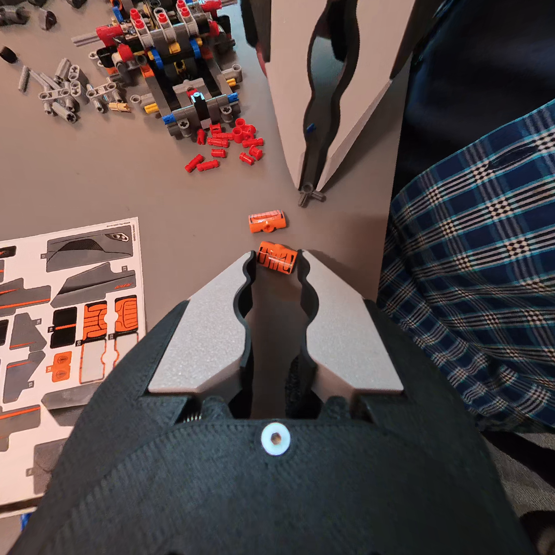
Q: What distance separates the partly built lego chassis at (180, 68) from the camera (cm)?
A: Approximately 18 centimeters
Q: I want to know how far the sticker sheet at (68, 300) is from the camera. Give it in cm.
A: Approximately 15 centimeters
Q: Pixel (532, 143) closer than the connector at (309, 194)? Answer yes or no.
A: Yes
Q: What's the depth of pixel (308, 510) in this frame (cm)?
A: Approximately 4 centimeters
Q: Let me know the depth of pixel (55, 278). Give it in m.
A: Approximately 0.15 meters
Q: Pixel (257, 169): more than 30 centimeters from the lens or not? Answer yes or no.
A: No
